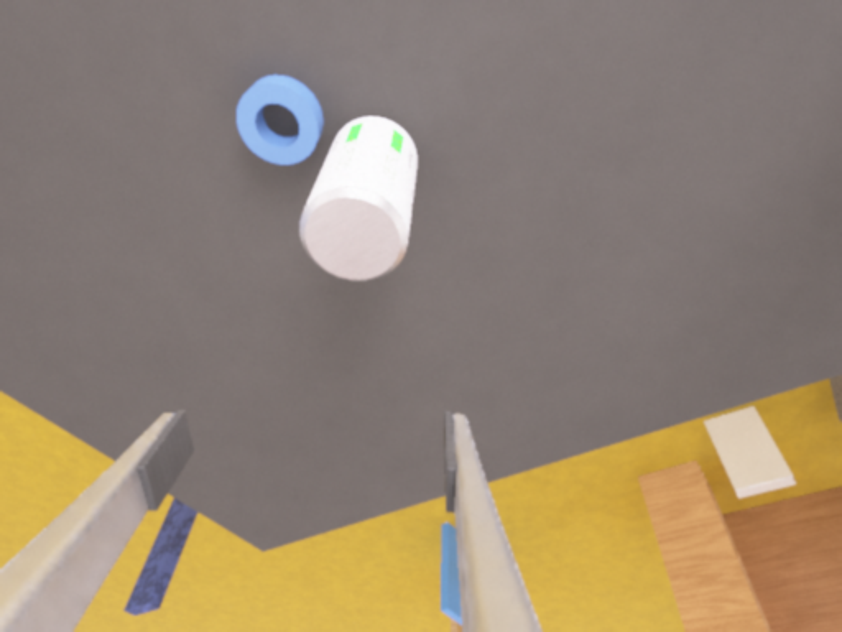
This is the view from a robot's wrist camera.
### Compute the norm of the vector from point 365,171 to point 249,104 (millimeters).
120

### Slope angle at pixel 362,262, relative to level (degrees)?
0

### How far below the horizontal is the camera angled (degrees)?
50

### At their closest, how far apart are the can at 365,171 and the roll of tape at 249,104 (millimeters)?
11

